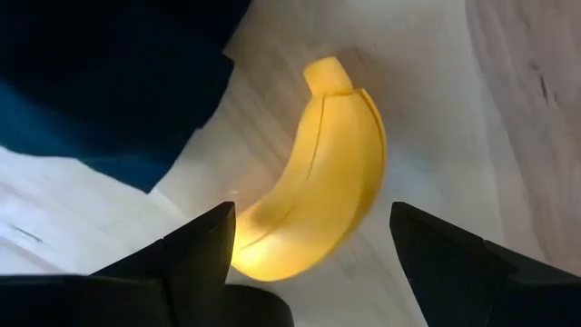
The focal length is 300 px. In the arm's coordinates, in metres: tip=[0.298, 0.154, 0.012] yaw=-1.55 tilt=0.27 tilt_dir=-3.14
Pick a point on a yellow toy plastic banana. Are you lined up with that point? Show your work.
Yellow toy plastic banana: pixel (317, 182)
Going straight down, the gripper lands at: (319, 217)
Error right in the picture ≈ -0.002 m
Error up in the picture ≈ 0.021 m
Picture right, in the arm's axes = (cos(yaw), sin(yaw)) = (cos(-1.55), sin(-1.55)) = (0.021, -1.000)
Picture up, in the arm's axes = (-sin(yaw), cos(yaw)) = (1.000, 0.021)
Move = error right · picture right + error up · picture up = -0.002 · (0.021, -1.000) + 0.021 · (1.000, 0.021) = (0.021, 0.002) m
Goal = tip + move = (0.298, 0.154) + (0.021, 0.002) = (0.319, 0.156) m
Distance to move = √(0.021² + 0.002²) = 0.021 m
Lined up (within 0.02 m)? 0.021 ≥ 0.02, so no
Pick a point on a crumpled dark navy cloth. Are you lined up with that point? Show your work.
Crumpled dark navy cloth: pixel (100, 82)
Going straight down, the gripper lands at: (319, 217)
Error right in the picture ≈ -0.051 m
Error up in the picture ≈ 0.058 m
Picture right, in the arm's axes = (cos(yaw), sin(yaw)) = (cos(-1.55), sin(-1.55)) = (0.021, -1.000)
Picture up, in the arm's axes = (-sin(yaw), cos(yaw)) = (1.000, 0.021)
Move = error right · picture right + error up · picture up = -0.051 · (0.021, -1.000) + 0.058 · (1.000, 0.021) = (0.057, 0.052) m
Goal = tip + move = (0.298, 0.154) + (0.057, 0.052) = (0.355, 0.206) m
Distance to move = √(0.057² + 0.052²) = 0.077 m
Lined up (within 0.02 m)? 0.077 ≥ 0.02, so no
